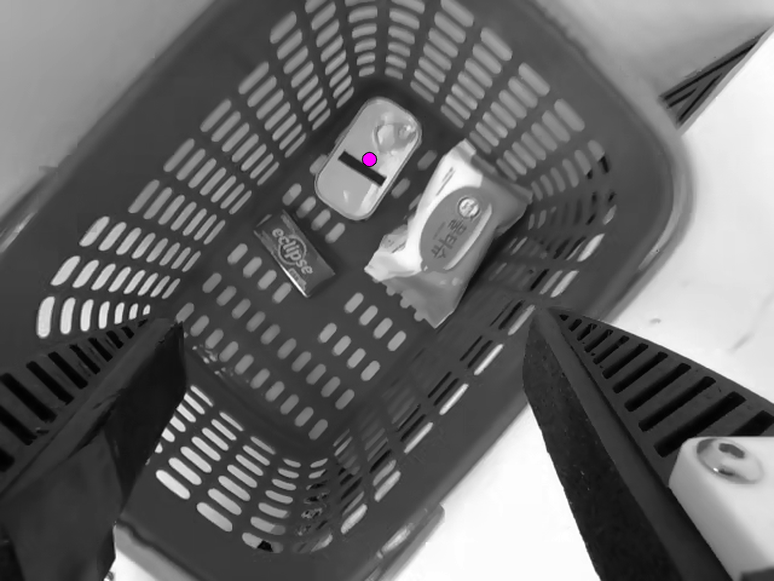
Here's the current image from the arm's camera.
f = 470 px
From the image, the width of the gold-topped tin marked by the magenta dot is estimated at 6 cm.
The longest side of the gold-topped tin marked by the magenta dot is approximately 10 cm.
